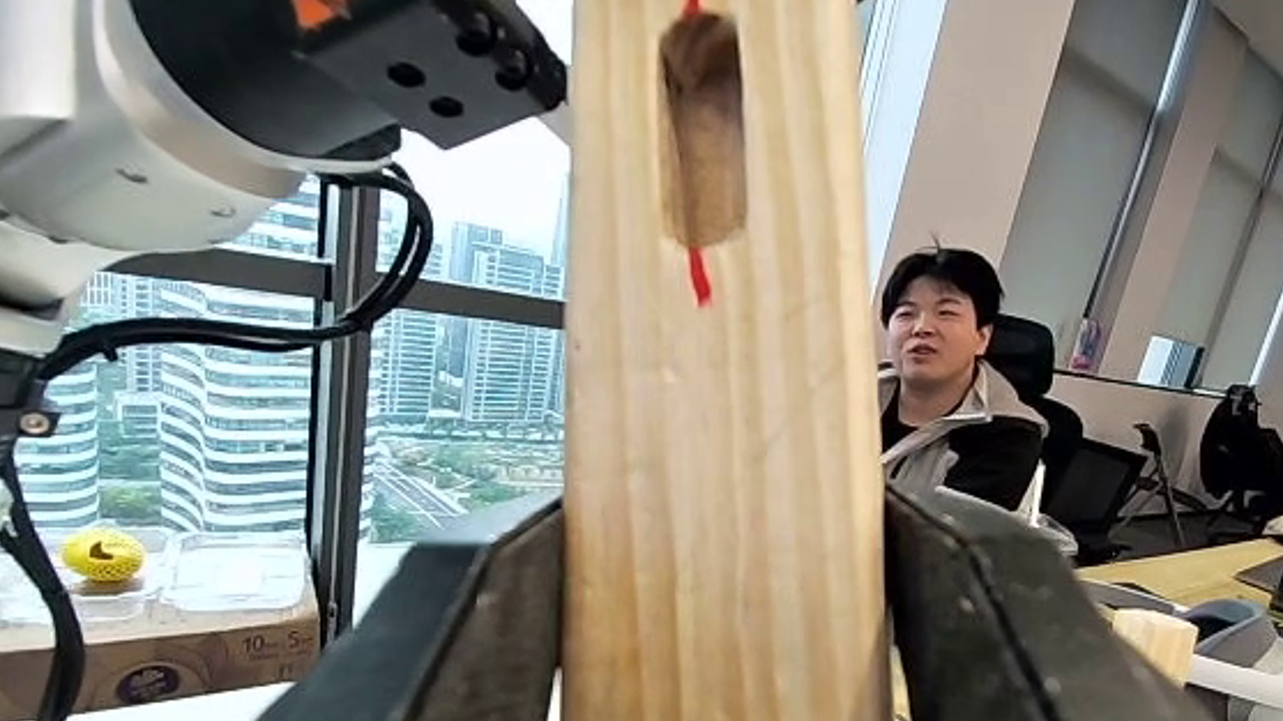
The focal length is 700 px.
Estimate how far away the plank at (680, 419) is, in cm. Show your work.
Actual size ≈ 3.9 cm
Edge pixels: (567, 419), (874, 419)
Size in pixels = 874 − 567 = 307 px
Depth = focal length × actual size / size in pixels = 700 × 3.9 / 307 = 8.9 cm
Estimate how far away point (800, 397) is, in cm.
8.7
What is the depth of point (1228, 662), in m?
0.633
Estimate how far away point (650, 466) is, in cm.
8.8
